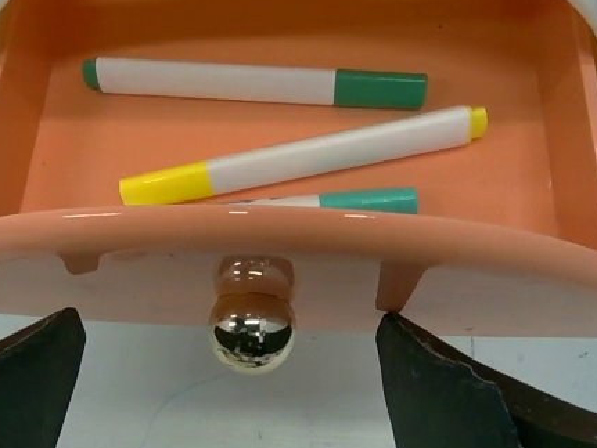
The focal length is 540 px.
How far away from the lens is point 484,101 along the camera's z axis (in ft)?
0.62

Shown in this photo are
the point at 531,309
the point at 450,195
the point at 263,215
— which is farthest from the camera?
the point at 450,195

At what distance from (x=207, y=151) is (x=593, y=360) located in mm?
274

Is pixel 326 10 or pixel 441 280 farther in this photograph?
pixel 326 10

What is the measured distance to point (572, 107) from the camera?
0.17 meters

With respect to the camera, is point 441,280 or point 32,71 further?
point 32,71

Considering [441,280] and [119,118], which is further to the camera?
[119,118]

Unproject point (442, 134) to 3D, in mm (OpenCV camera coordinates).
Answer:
(45, -28, 180)

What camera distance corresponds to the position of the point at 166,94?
0.20 m

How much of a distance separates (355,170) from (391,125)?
0.02 m

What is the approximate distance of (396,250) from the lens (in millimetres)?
111

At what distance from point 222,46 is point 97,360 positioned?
0.23 meters

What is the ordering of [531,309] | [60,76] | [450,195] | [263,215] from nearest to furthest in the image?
[263,215] < [531,309] < [450,195] < [60,76]

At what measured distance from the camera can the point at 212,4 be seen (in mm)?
211

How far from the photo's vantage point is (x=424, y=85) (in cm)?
18.4

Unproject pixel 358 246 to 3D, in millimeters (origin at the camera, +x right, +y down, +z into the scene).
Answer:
(12, 5, 110)

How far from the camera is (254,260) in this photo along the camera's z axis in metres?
0.12

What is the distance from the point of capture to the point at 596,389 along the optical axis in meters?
0.33

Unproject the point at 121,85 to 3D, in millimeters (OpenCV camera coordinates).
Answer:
(-64, -50, 193)

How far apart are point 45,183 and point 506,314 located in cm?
15.6

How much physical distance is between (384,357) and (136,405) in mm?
236

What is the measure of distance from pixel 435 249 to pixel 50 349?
9.0 cm

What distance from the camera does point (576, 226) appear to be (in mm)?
160
